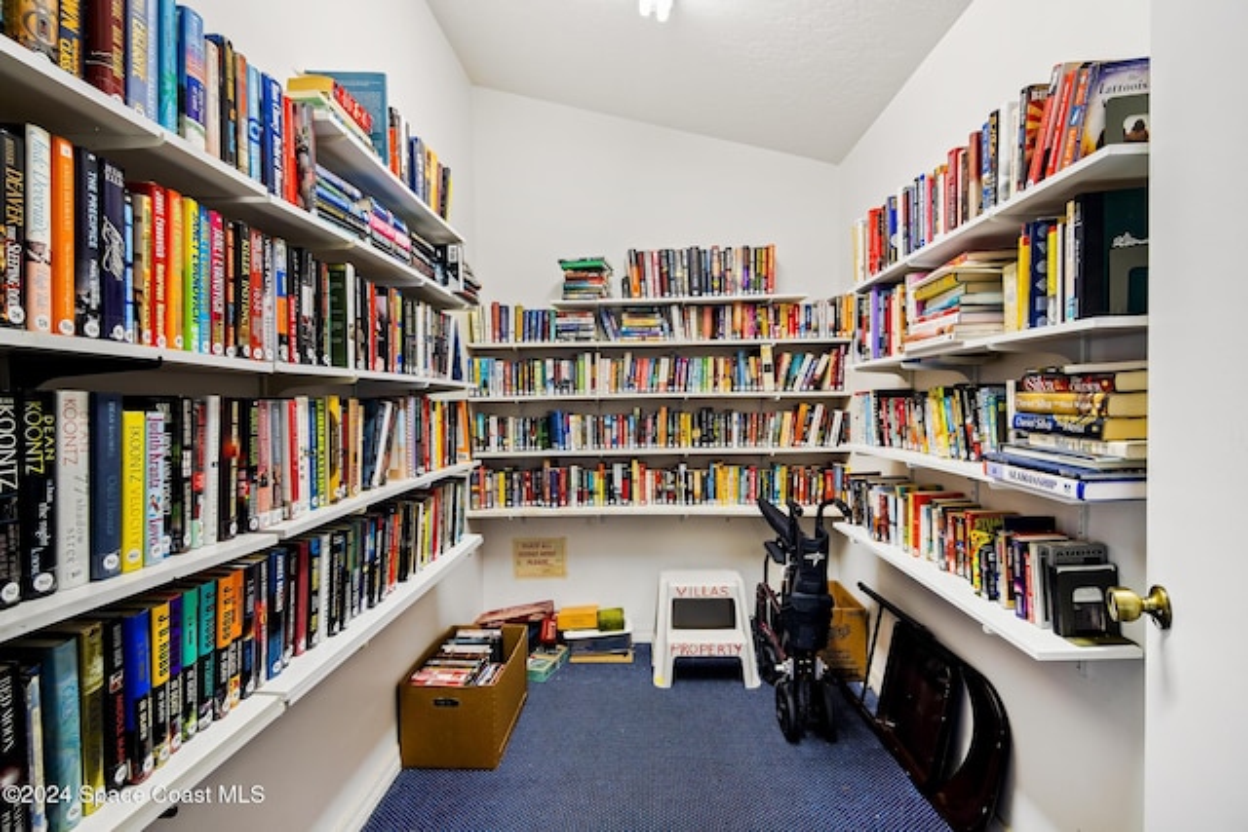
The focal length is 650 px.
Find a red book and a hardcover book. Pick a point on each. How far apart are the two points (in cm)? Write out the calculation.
Red book: at (63, 236), depth ~ 75.7 cm
Hardcover book: at (38, 493), depth ~ 73.1 cm
Difference across the image ~ 29.8 cm
Depth difference = 75.7 - 73.1 = 2.6 cm
Total distance = sqrt(difference across the image**2 + depth difference**2) = sqrt(29.8**2 + 2.6**2) = 29.9 cm
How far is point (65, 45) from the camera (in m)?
0.77
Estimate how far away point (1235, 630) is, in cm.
77.5
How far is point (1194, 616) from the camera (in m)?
0.83
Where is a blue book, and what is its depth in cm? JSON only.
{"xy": [106, 486], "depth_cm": 80.2}
